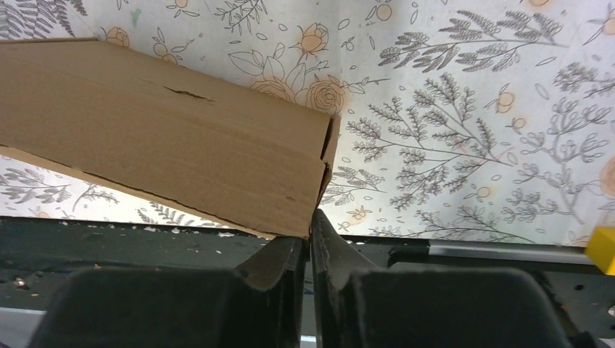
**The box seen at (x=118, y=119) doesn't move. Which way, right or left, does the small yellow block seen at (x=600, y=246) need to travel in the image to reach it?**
left

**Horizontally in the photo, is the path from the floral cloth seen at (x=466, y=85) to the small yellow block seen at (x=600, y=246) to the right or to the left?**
right

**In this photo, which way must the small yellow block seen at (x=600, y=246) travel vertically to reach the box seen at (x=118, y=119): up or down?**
up

